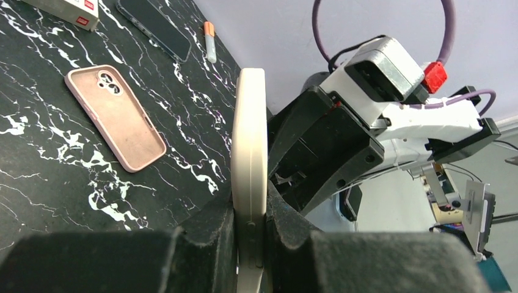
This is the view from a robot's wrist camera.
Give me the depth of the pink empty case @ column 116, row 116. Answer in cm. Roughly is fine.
From the lens, the pink empty case @ column 116, row 116 is about 36 centimetres away.
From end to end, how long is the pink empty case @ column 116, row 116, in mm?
At its longest, the pink empty case @ column 116, row 116 measures roughly 153 millimetres.
